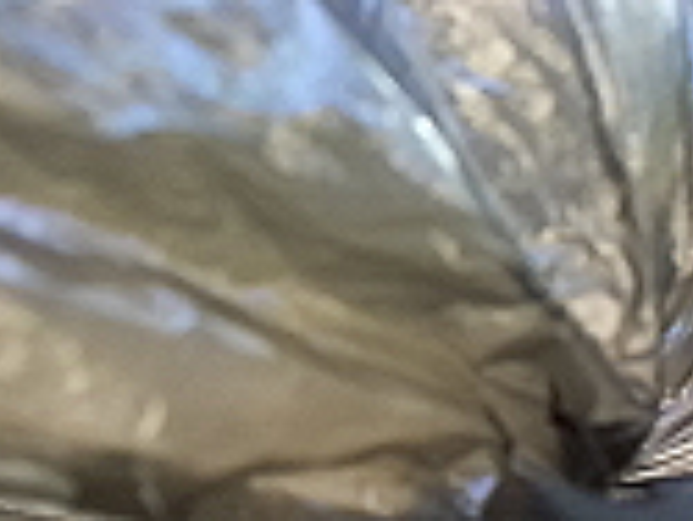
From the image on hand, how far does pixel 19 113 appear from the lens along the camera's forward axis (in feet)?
0.308

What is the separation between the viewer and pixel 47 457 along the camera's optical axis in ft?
0.316

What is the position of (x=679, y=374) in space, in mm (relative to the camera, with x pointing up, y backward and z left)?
(-31, -131, -90)

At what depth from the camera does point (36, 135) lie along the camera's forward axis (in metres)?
0.095

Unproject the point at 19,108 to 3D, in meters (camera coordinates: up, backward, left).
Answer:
(0.027, -0.094, 0.058)

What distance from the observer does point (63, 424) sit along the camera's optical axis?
0.317ft

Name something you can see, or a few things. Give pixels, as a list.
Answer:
- trash bag (230,263)

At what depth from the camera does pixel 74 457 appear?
9.8 centimetres

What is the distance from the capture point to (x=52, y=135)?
0.096 metres

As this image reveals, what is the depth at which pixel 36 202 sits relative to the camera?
96mm

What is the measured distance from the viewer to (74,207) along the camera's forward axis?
99 millimetres
